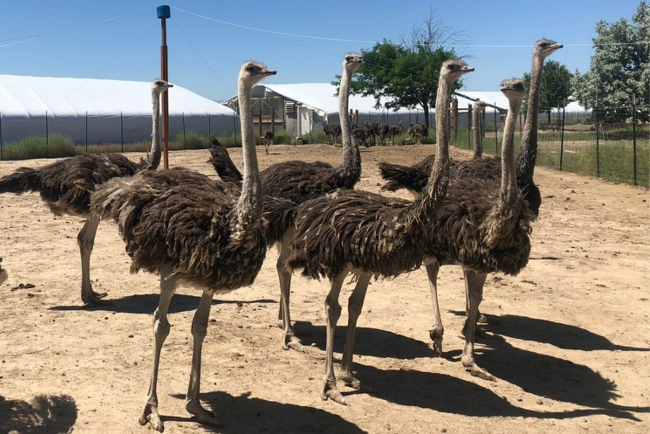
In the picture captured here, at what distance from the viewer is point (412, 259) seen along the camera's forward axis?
4848 millimetres

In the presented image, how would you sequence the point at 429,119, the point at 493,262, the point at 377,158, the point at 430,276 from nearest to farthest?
the point at 493,262 → the point at 430,276 → the point at 377,158 → the point at 429,119

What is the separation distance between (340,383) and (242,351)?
885 millimetres

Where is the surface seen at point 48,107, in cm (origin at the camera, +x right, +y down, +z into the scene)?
(-1319, -521, 3712)

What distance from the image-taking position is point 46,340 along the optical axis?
578 centimetres

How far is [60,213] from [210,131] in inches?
1431

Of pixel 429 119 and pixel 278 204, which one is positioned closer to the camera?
pixel 278 204

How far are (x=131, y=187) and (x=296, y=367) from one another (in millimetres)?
1739

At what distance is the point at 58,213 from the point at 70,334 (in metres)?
1.56

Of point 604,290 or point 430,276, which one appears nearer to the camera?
point 430,276

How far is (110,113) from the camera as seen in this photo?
127ft

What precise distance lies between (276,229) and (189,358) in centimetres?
111

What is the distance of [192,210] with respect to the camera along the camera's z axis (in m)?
4.47

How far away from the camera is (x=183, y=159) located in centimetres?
2512

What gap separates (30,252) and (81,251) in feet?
6.93

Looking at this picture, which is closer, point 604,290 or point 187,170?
point 187,170

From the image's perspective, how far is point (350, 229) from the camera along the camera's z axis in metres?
4.95

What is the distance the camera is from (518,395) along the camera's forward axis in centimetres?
525

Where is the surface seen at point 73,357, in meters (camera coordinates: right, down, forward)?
(-1.75, 0.97, 5.42)

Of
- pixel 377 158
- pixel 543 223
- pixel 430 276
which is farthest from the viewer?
pixel 377 158

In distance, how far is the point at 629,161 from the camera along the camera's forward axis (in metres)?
15.8

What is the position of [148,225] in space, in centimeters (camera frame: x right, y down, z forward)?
(-102, 5, 451)

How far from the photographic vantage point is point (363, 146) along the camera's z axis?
33562mm
